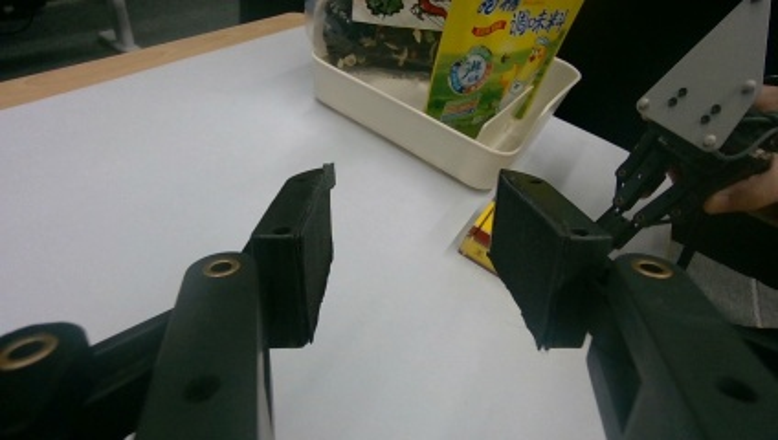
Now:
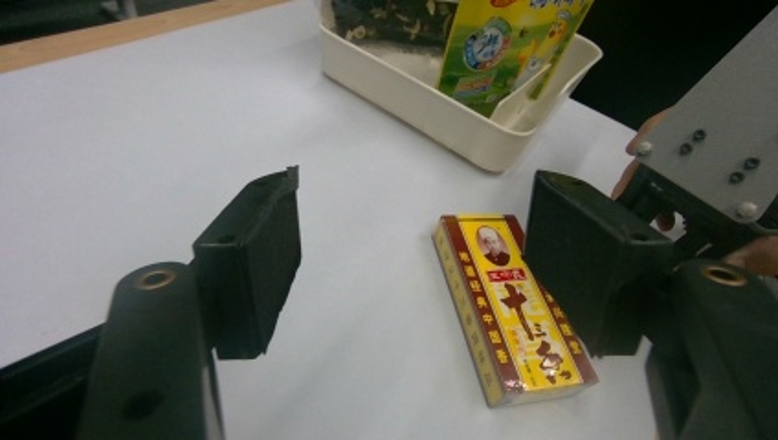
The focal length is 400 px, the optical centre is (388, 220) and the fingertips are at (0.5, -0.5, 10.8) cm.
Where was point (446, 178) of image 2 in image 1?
[438, 197]
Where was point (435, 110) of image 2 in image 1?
[424, 132]
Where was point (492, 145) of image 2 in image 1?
[479, 165]
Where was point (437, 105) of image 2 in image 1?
[425, 127]
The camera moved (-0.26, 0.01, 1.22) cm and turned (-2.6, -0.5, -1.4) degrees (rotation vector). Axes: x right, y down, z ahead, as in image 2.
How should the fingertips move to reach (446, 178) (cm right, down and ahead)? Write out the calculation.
In image 1: (438, 197)
Lens distortion: small
With the camera's turn undone = (438, 197) rotated by (2.6, 0.5, 1.4) degrees = (443, 180)
Parallax in x = 443 - 446 = -3 px, too small to triangulate
Estimated depth ≈ 33.6 cm
Right of the camera = (x - centre x) * depth / focal length = (446 - 388) * 33.6 / 400 = 4.9 cm
Down from the camera = (y - centre y) * depth / focal length = (178 - 220) * 33.6 / 400 = -3.5 cm
From the fingertips = (right, down, depth) - fingertips = (4.9, -3.5, 33.6) - (0.5, -0.5, 10.8) = (4.4, -3.0, 22.8) cm
Between the fingers? no
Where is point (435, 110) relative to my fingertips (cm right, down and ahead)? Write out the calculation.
In image 1: (424, 132)
Lens distortion: small
With the camera's turn undone = (424, 132) rotated by (2.6, 0.5, 1.4) degrees = (430, 114)
Parallax in x = 430 - 435 = -5 px, too small to triangulate
Estimated depth ≈ 33.5 cm
Right of the camera = (x - centre x) * depth / focal length = (435 - 388) * 33.5 / 400 = 3.9 cm
Down from the camera = (y - centre y) * depth / focal length = (110 - 220) * 33.5 / 400 = -9.2 cm
From the fingertips = (right, down, depth) - fingertips = (3.9, -9.2, 33.5) - (0.5, -0.5, 10.8) = (3.4, -8.7, 22.7) cm
Between the fingers? no
